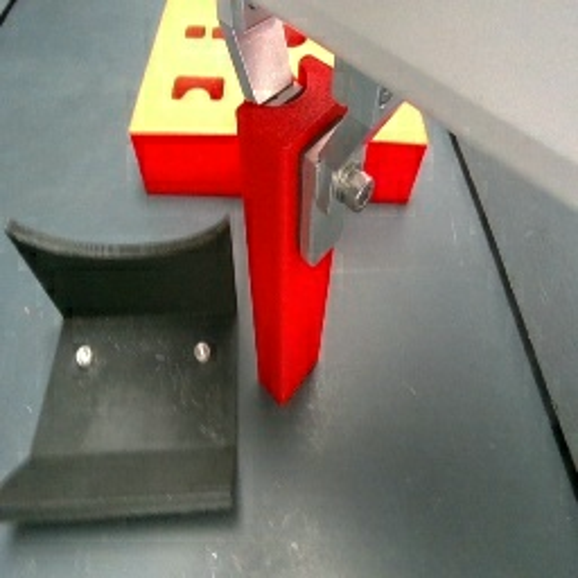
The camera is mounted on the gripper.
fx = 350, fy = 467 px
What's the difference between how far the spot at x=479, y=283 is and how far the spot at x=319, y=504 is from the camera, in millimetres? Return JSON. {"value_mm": 73}
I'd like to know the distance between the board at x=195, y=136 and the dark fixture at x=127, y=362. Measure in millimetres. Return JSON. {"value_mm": 132}
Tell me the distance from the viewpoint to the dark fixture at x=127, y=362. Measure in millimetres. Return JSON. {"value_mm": 228}
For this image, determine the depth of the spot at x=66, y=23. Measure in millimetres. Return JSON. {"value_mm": 417}
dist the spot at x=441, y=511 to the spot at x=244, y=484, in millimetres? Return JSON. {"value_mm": 116}
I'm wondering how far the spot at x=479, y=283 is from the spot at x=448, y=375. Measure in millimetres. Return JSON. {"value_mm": 73}
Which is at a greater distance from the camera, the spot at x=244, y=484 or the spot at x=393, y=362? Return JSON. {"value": "spot at x=393, y=362"}
